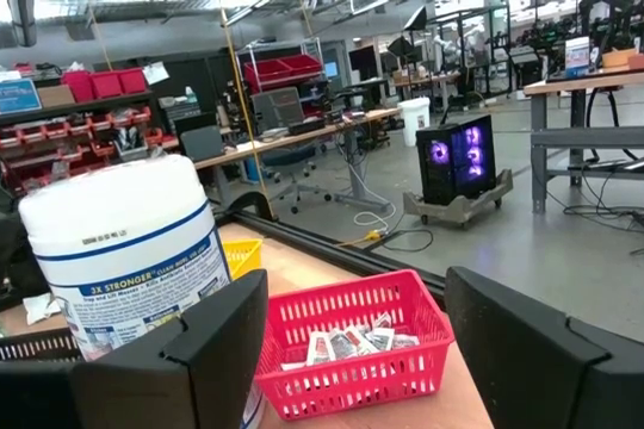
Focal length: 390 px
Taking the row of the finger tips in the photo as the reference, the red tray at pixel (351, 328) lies below it.
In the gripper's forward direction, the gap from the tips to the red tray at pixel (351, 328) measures 196 mm.
